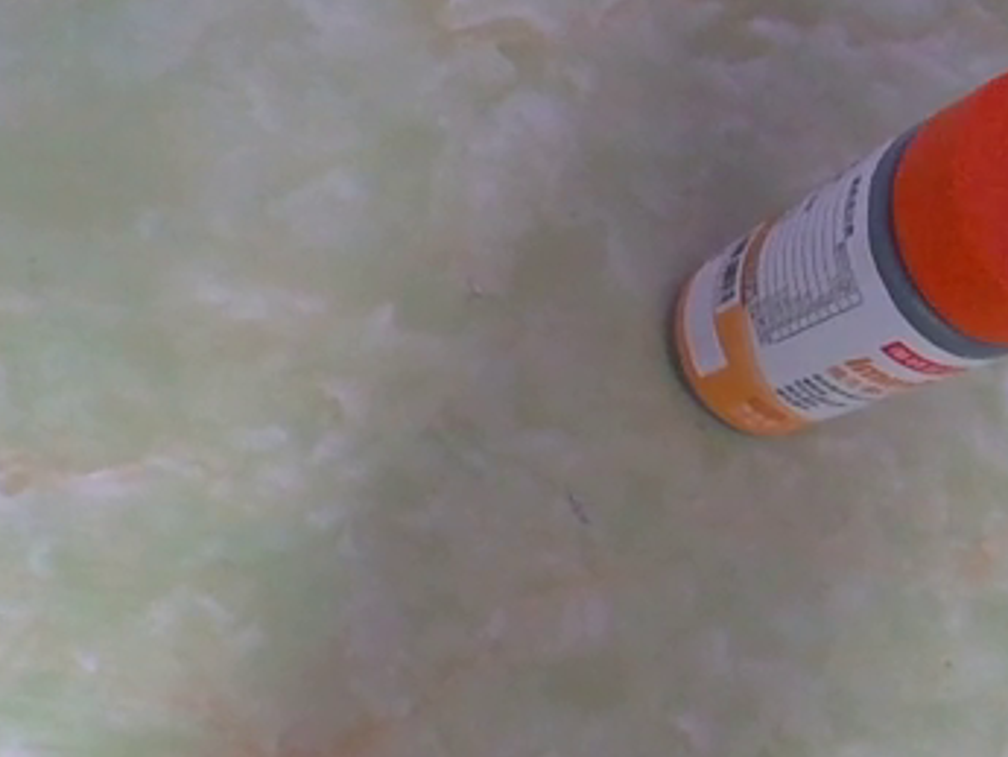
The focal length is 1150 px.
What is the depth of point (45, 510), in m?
0.251
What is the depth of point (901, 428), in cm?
33.7
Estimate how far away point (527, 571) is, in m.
0.289
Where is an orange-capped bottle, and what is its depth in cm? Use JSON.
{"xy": [983, 238], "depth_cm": 21.4}
